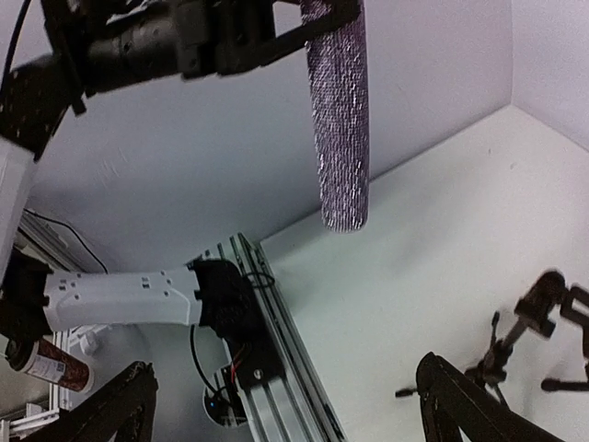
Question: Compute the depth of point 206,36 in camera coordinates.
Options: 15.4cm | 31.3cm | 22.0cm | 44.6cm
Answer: 15.4cm

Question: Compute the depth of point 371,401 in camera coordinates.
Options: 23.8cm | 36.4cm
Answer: 36.4cm

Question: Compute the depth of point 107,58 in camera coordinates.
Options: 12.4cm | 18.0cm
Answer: 18.0cm

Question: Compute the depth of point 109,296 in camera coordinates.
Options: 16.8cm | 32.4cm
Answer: 32.4cm

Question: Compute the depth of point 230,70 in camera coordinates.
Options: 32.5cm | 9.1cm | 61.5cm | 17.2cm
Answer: 17.2cm

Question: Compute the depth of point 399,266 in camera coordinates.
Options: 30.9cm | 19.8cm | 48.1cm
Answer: 48.1cm

